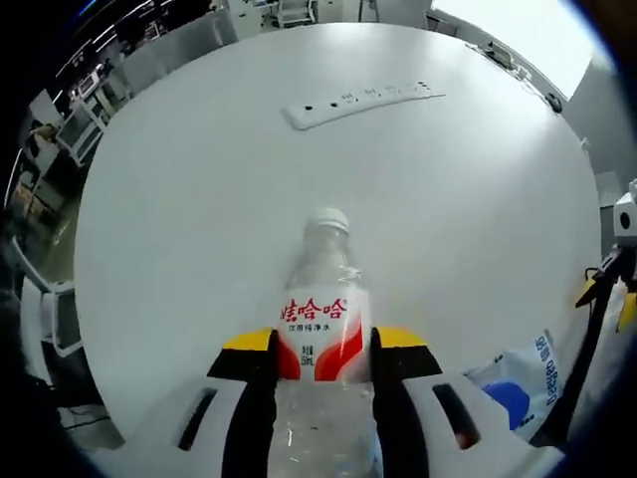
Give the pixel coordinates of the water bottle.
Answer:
[319, 309]

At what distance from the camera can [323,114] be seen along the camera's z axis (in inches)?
9.00

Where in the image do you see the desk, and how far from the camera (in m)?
(199, 198), 0.186 m

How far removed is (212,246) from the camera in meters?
0.168

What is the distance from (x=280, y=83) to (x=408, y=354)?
36.5 centimetres

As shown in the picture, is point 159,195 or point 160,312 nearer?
point 160,312

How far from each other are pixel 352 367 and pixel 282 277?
4.05 inches

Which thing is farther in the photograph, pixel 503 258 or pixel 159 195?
pixel 159 195

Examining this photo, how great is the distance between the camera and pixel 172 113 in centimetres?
25.7

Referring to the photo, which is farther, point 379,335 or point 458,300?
point 458,300

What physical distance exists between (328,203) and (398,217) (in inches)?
2.48

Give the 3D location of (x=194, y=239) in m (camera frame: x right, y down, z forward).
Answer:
(-0.122, 0.003, 0.170)

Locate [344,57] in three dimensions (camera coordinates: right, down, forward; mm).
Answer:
(41, -363, 309)

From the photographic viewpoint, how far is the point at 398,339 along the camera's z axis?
83 mm

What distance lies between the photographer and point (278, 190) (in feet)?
0.615

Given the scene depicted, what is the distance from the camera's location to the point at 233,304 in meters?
0.151

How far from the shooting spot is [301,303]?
7.9 cm

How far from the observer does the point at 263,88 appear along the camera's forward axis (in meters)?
0.260

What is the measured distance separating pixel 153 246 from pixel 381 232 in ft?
0.750
